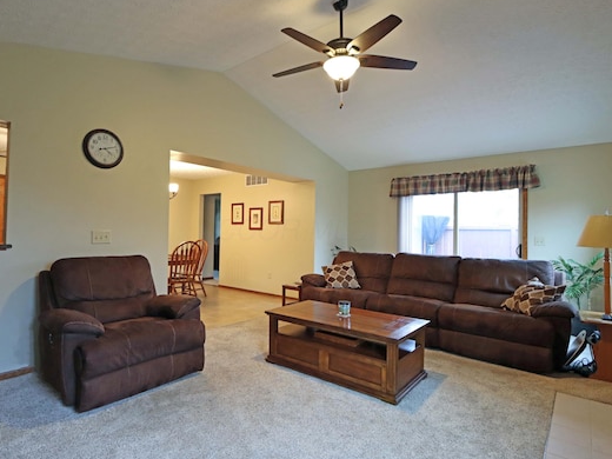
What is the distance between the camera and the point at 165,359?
106 inches

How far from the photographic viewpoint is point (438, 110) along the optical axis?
14.4 ft

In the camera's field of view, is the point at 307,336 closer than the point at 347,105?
Yes

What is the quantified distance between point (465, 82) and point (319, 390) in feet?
10.8

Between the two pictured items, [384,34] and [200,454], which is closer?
[200,454]

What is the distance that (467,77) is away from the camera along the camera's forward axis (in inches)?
148

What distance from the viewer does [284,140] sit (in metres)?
5.27

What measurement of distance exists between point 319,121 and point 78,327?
3.91 meters

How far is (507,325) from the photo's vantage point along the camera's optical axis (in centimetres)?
333

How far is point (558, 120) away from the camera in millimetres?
4220

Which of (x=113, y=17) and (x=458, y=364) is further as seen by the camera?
(x=458, y=364)

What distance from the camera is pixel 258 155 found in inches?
191

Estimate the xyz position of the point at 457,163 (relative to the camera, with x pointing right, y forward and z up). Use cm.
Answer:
(223, 554, 99)

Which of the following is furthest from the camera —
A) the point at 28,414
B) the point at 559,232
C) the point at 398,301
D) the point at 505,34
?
the point at 559,232

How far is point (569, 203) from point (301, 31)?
3874 millimetres

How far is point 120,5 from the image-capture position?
243 centimetres

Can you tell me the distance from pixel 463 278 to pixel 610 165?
2.23 m

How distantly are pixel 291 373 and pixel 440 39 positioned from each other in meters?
3.16

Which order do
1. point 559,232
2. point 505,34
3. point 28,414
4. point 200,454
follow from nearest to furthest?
point 200,454 → point 28,414 → point 505,34 → point 559,232

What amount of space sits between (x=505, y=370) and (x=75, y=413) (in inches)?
131

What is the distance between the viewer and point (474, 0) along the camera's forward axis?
2818 millimetres

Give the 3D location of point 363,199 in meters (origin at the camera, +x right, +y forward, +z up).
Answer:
(0.98, 6.45, 0.52)

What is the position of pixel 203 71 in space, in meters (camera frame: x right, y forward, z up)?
(-1.17, 4.11, 1.79)
